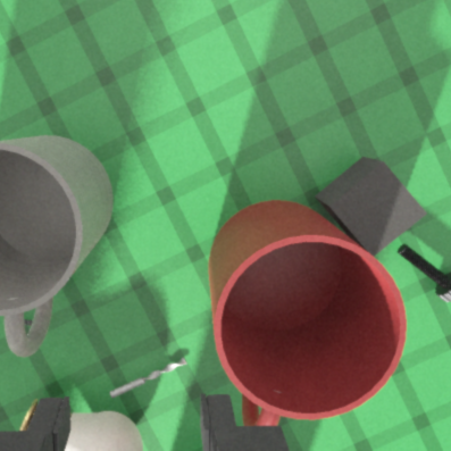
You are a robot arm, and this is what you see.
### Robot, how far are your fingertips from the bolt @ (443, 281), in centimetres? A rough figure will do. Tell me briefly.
Measured at the fingertips, my distance to the bolt @ (443, 281) is 25 centimetres.

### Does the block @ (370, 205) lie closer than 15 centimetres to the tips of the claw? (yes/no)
No

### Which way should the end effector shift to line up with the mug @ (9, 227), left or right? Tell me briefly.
To grasp the mug @ (9, 227), the jaws have to slide left.

